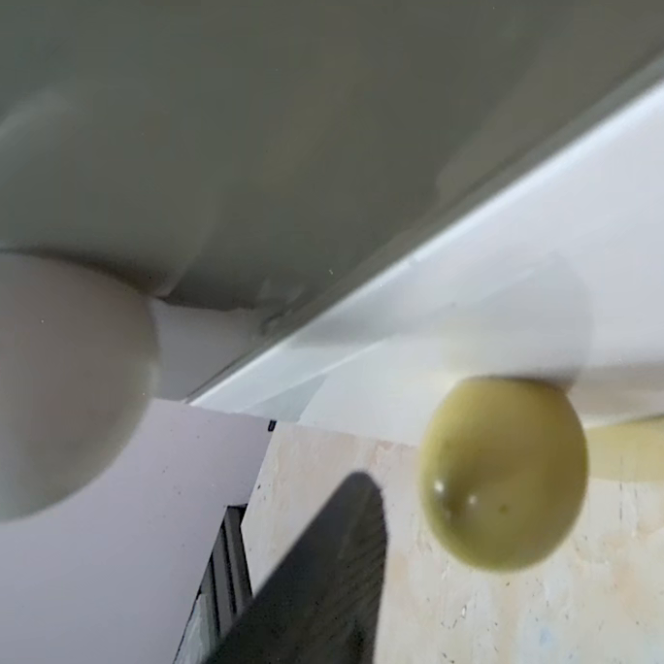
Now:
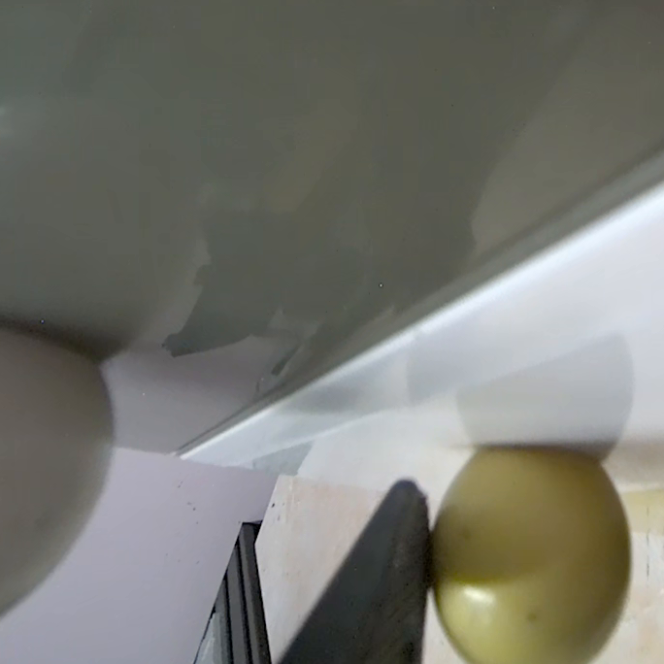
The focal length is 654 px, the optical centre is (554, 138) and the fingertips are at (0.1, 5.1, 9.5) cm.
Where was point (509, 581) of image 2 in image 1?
[484, 482]
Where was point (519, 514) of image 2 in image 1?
[494, 430]
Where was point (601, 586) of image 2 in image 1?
[560, 485]
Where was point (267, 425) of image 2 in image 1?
[278, 361]
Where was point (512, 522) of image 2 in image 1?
[487, 435]
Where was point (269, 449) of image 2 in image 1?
[276, 390]
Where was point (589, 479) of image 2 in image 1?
[555, 405]
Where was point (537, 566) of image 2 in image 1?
[508, 471]
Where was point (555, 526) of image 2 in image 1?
[524, 440]
